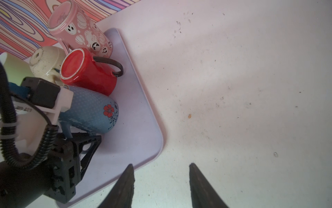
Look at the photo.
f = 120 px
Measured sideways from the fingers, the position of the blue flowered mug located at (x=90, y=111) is 4.8 inches left.
